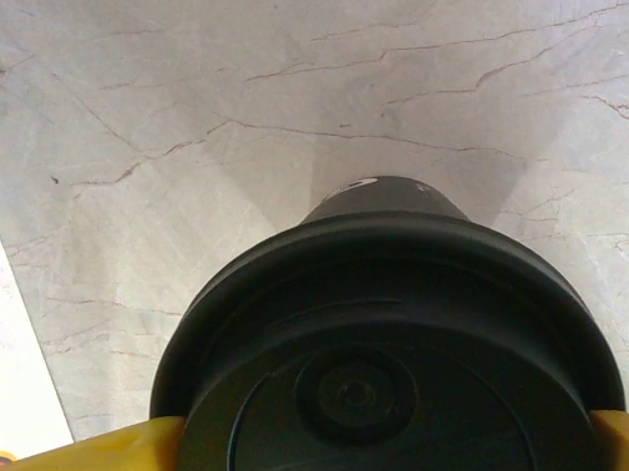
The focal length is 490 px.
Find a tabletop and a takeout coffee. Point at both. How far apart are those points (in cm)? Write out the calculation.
Tabletop: at (584, 106), depth ≈ 17.5 cm
Takeout coffee: at (385, 381), depth ≈ 7.6 cm
Gap across the image ≈ 10.4 cm
Depth gap = 17.5 − 7.6 = 9.9 cm
Total distance = √(gap across the image² + depth gap²) = √(10.4² + 9.9²) = 14.4 cm
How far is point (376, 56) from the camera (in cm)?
17.1
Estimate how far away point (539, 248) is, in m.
0.19
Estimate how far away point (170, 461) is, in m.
0.08
